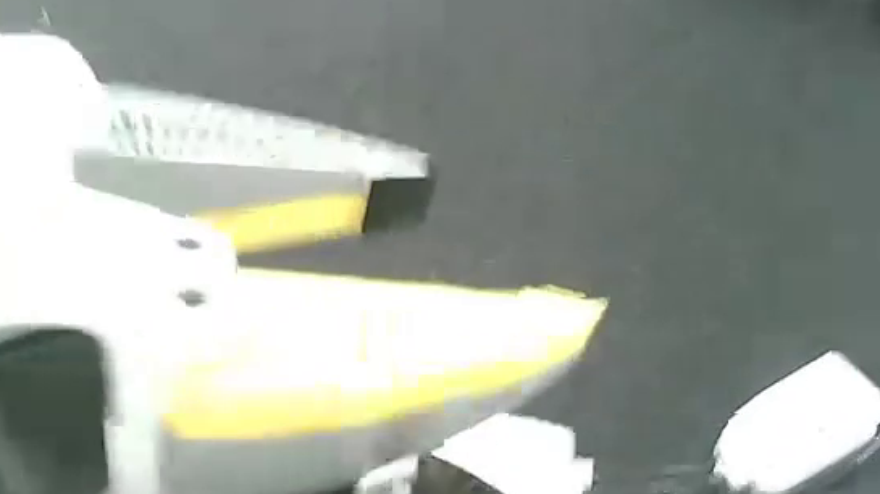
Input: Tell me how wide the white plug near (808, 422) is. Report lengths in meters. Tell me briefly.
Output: The estimated width of the white plug near (808, 422) is 0.035 m.
